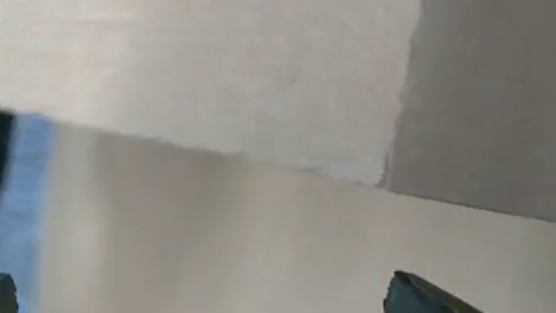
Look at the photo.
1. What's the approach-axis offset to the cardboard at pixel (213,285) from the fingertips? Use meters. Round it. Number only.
0.11
